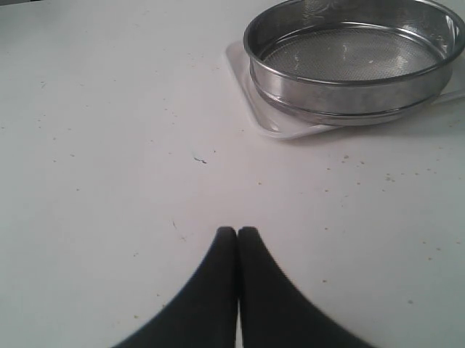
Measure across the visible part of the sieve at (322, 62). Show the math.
Physical span ~ 16.6 cm
Endpoints: (251, 62), (451, 62)
Span in the image = 451 - 251 = 200 px
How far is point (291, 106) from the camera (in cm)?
33.1
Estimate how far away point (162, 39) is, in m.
0.511
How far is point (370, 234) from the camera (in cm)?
25.5
